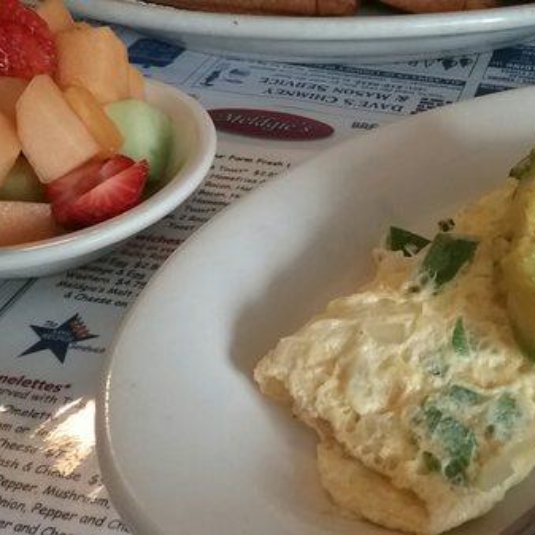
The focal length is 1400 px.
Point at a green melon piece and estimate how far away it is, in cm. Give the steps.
Location: (145, 135)
Opposite edges: (124, 100), (167, 178)
Apparent size = √((167 - 124)² + (178 - 100)²) = 89 px
Physical size ≈ 3.3 cm
Depth = focal length × physical size / apparent size = 1400 × 3.3 / 89 = 51.9 cm
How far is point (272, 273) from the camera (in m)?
0.45
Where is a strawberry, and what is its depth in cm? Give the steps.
Location: (97, 191)
Opposite edges: (53, 210), (148, 170)
Apparent size = √((148 - 53)² + (210 - 170)²) = 103 px
Physical size ≈ 3.6 cm
Depth = focal length × physical size / apparent size = 1400 × 3.6 / 103 = 48.9 cm
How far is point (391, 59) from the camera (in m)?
0.64
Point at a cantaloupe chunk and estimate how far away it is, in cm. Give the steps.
Location: (51, 130)
Opposite edges: (32, 80), (67, 172)
Apparent size = √((67 - 32)² + (172 - 80)²) = 98 px
Physical size ≈ 3.4 cm
Depth = focal length × physical size / apparent size = 1400 × 3.4 / 98 = 48.6 cm
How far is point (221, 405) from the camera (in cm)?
40.5
